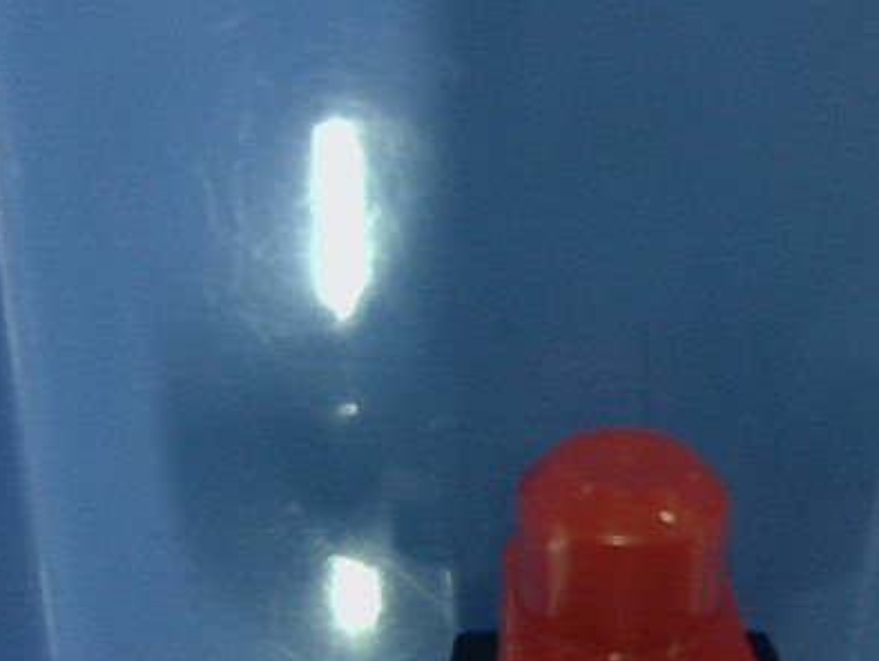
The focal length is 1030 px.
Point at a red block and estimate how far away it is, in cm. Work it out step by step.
Pixel: (625, 657)
Edge pixels: (500, 643), (746, 643)
Apparent size = 746 - 500 = 246 px
Real size ~ 3.0 cm
Depth = focal length * real size / apparent size = 1030 * 3.0 / 246 = 12.6 cm
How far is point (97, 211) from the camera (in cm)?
13.3
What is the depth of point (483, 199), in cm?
13.6
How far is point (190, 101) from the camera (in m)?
0.129
